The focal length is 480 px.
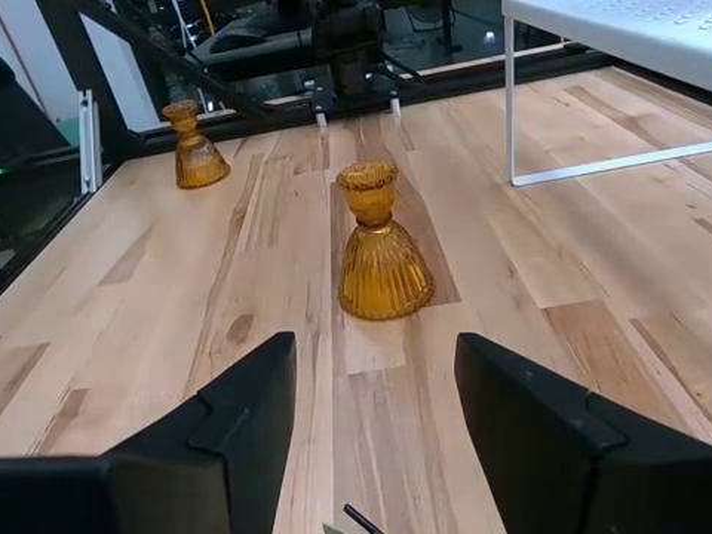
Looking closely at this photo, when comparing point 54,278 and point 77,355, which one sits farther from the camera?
point 54,278

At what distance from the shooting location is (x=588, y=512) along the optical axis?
62 millimetres

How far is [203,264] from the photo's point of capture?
423 millimetres

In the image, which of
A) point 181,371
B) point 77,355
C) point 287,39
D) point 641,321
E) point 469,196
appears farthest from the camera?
point 287,39

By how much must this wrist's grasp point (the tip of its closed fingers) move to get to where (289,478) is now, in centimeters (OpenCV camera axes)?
(-4.0, 8.6, 12.7)

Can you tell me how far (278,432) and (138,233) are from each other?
0.472 metres

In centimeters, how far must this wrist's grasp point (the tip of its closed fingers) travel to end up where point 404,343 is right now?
19.5

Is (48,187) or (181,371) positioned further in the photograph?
(48,187)

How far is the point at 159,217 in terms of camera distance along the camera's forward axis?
522mm

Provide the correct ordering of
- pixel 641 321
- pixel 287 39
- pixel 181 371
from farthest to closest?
pixel 287 39
pixel 181 371
pixel 641 321

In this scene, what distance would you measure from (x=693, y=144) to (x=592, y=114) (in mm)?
126

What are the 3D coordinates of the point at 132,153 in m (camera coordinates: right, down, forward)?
(-0.336, -0.171, 0.711)

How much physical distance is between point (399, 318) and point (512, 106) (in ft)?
0.737

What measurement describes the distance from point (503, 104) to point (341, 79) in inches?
8.74

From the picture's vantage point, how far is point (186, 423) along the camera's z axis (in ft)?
0.209

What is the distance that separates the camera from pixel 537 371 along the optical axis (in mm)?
84

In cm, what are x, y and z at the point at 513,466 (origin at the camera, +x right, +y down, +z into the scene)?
(2.6, 3.3, 8.0)

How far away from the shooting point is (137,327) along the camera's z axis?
0.361 metres

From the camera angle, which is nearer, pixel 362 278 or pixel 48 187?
pixel 362 278

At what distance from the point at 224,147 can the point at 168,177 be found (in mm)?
98

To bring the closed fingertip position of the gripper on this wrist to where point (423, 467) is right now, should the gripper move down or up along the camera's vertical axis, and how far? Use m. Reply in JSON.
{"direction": "down", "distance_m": 0.077}

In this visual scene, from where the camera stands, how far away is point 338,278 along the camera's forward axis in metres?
0.371

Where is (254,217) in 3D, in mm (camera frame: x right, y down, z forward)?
(-103, -50, 482)

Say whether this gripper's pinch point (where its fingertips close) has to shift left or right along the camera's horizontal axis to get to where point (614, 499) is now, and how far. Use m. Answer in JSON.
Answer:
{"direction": "right", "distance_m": 0.023}

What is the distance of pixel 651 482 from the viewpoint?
0.051 meters

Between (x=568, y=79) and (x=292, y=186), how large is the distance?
0.426 m

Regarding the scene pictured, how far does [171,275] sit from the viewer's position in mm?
418
